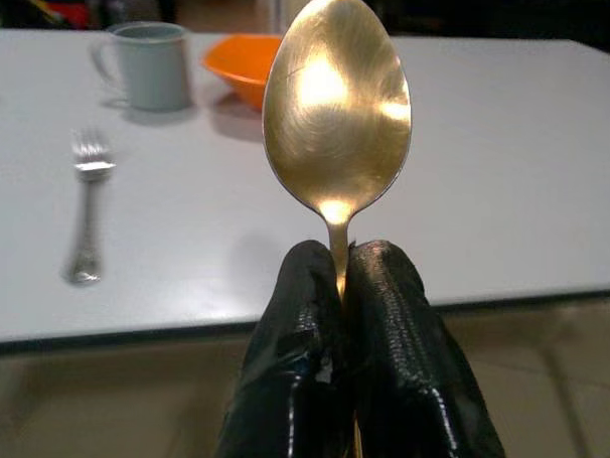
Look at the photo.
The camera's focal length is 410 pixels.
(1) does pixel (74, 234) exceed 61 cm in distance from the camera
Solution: no
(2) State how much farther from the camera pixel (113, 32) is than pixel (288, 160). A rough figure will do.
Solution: Behind pixel (288, 160), at a greater camera distance, sits pixel (113, 32), by 31 cm.
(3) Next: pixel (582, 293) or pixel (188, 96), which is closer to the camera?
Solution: Comparing pixel (582, 293) with pixel (188, 96), the nearer to the camera is pixel (582, 293).
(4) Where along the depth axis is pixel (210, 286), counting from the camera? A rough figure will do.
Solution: The distance between the lens and pixel (210, 286) is 24 cm.
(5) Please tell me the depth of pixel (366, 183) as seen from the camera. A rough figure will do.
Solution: The photo places pixel (366, 183) at a depth of 11 cm.
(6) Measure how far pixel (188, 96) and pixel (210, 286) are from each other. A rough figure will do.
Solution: The direct distance between pixel (188, 96) and pixel (210, 286) works out to 29 cm.
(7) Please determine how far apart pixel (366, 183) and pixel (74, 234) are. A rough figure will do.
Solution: The straight-line distance between pixel (366, 183) and pixel (74, 234) is 23 cm.
